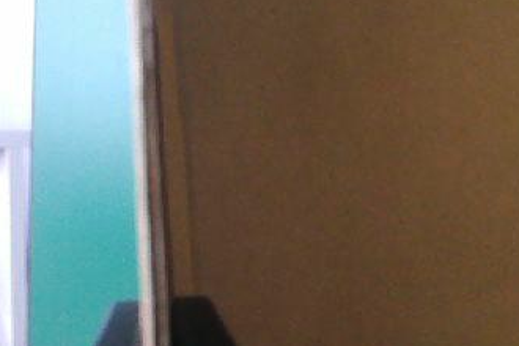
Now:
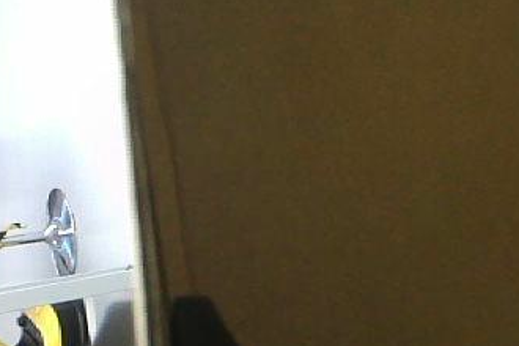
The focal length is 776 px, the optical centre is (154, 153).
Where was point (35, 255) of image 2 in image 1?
out of view
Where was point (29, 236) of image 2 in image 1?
out of view
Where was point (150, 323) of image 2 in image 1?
on the gripper
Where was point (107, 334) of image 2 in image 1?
on the gripper
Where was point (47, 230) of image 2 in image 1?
out of view
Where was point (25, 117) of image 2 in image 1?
out of view
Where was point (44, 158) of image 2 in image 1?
out of view
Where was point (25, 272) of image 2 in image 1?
out of view
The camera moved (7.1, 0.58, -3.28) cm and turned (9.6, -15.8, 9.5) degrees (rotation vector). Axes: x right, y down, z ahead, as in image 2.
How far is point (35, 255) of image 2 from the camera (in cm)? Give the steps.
Same point in image 1: out of view, so can't triangulate
Estimated depth ≈ 366.2 cm
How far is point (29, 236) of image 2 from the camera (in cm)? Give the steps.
Same point in image 1: out of view, so can't triangulate
Estimated depth ≈ 341.1 cm
